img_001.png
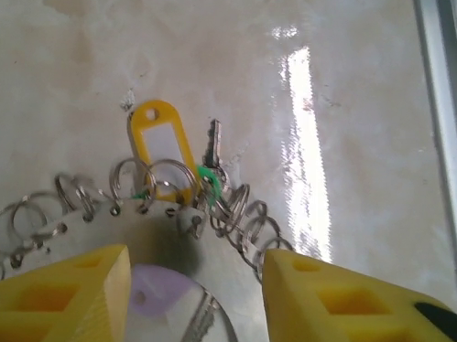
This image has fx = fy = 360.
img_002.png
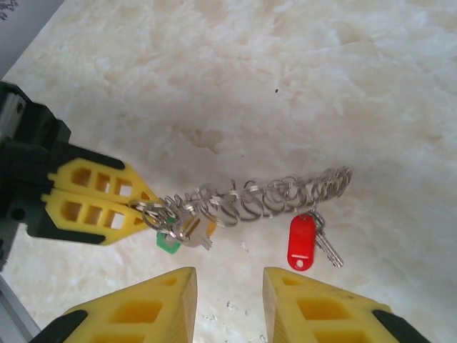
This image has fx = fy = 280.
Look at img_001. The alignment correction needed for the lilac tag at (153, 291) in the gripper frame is 19mm to the left and 57mm down.
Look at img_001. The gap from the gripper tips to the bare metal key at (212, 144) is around 76mm.
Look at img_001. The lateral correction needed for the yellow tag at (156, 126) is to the left.
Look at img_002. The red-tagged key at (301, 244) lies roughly 155mm from the fingertips.
